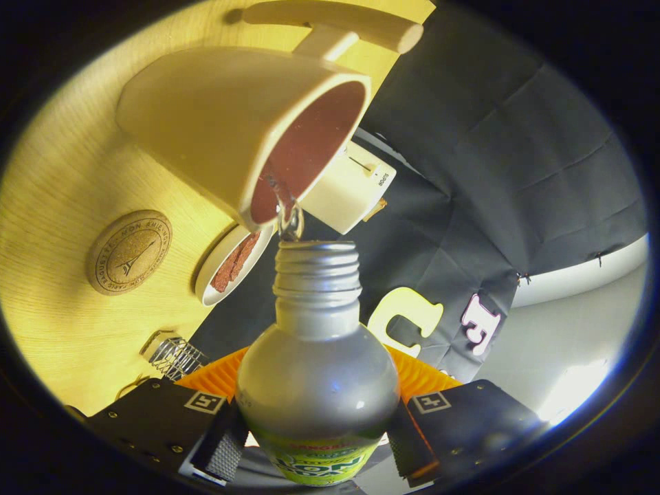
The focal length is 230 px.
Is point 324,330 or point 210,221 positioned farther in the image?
point 210,221

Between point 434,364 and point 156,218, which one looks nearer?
point 156,218

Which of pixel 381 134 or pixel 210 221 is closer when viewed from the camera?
pixel 210 221

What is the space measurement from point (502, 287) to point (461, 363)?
54.4 centimetres

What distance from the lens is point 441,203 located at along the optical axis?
94.0cm

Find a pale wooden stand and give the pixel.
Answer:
(335, 24)

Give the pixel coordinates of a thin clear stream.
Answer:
(289,212)

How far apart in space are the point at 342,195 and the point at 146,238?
32.2 cm

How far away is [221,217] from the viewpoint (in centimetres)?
24.9

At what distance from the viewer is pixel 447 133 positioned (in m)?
0.67

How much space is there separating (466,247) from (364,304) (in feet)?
2.04

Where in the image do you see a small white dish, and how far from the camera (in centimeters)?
[231,265], 32.2 centimeters

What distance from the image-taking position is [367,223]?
79.1cm

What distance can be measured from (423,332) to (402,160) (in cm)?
84.7

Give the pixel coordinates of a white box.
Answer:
(348,188)

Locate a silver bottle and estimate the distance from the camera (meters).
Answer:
[318,357], 0.069 meters

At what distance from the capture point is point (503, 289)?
997mm

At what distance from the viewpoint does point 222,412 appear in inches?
2.04

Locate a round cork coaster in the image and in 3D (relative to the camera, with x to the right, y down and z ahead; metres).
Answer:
(130, 252), at (-0.152, 0.002, 0.121)

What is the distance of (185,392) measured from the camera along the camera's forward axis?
0.06 m

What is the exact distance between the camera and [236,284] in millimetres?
371

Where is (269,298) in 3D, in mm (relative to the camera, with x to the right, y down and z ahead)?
(-179, 171, 633)

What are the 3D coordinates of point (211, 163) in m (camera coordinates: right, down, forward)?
(-0.033, -0.027, 0.053)
